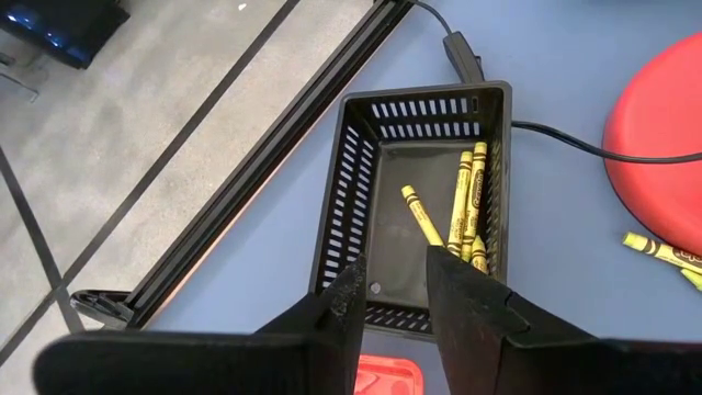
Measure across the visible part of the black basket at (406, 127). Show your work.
Real span ≈ 15.3 cm
Edge pixels: (406, 333), (414, 89)
Apparent span = √((414 − 406)² + (333 − 89)²) = 244 px
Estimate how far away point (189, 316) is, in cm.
31.0
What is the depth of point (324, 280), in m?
0.23
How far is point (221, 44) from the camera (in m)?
1.70
